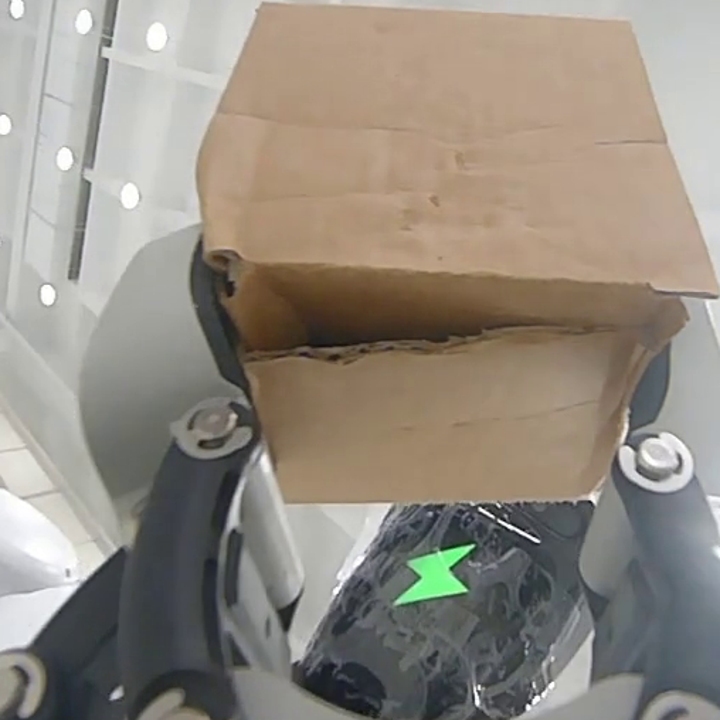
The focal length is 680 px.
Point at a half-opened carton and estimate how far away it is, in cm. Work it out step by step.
Pixel: (450, 230)
Edges: (207, 252), (707, 252)
Span in pixels = 707 - 207 = 500 px
Real span ~ 7.4 cm
Distance = focal length * real span / span in pixels = 680 * 7.4 / 500 = 10.1 cm
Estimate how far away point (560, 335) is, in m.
0.104
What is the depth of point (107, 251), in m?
8.752
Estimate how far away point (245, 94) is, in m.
0.117
